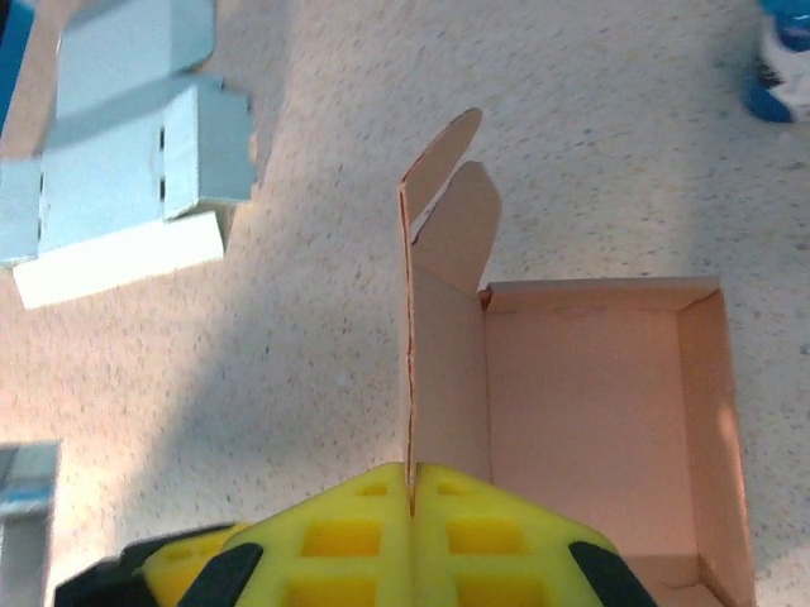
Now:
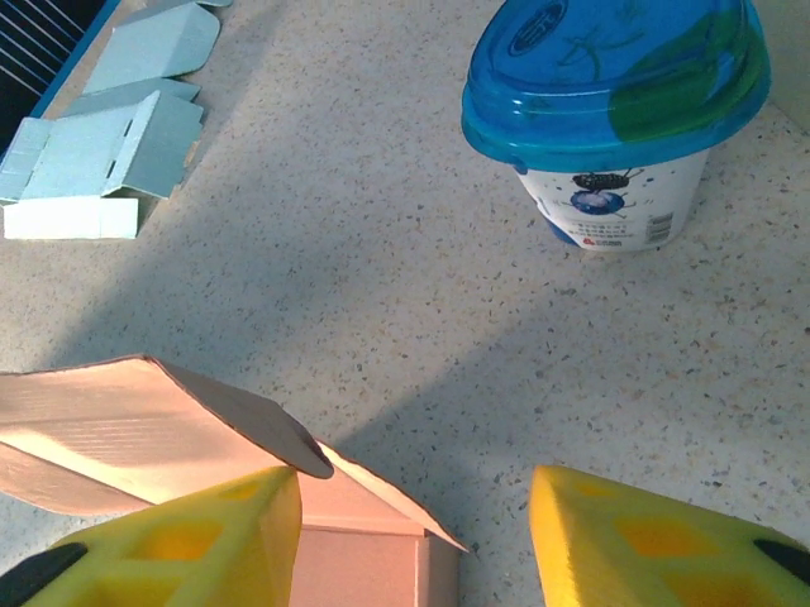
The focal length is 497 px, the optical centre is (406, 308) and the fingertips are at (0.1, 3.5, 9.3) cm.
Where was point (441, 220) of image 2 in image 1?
[619, 138]
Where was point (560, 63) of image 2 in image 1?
out of view
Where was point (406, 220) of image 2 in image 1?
[577, 148]
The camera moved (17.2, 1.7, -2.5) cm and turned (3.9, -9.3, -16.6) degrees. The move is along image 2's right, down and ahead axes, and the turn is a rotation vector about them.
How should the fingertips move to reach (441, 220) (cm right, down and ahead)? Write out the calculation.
Same point in image 1: (619, 138)
Lens distortion: small
Corrected for the turn = (619, 138) rotated by (-3.9, 9.3, 16.6) degrees = (756, 245)
Shift in x = 756 - 441 = 315 px
Pixels from centre = 756 - 406 = 350 px
Depth = (focal length · move right - pixels from centre · move ahead) / shift = (497 · 17.2 - 350 · (-2.5)) / 315 = (8548.4 - (-875)) / 315 = 9423.4 / 315 = 29.9 cm
Right of the camera = (x - centre x) · depth / focal length = (441 - 406) · 29.9 / 497 = 2.1 cm
Down from the camera = (y - centre y) · depth / focal length = (220 - 308) · 29.9 / 497 = -5.3 cm
Offset = (right, down, depth) - fingertips = (2.1, -5.3, 29.9) - (0.1, 3.5, 9.3) = (2.0, -8.8, 20.6) cm
Between the fingers? no
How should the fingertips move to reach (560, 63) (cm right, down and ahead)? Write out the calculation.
Same point in image 1: out of view, so can't triangulate
Estimated depth ≈ 17.2 cm
Right of the camera = (x - centre x) · depth / focal length = (560 - 406) · 17.2 / 497 = 5.3 cm
Down from the camera = (y - centre y) · depth / focal length = (63 - 308) · 17.2 / 497 = -8.5 cm
Offset = (right, down, depth) - fingertips = (5.3, -8.5, 17.2) - (0.1, 3.5, 9.3) = (5.2, -12.0, 7.9) cm
Between the fingers? no
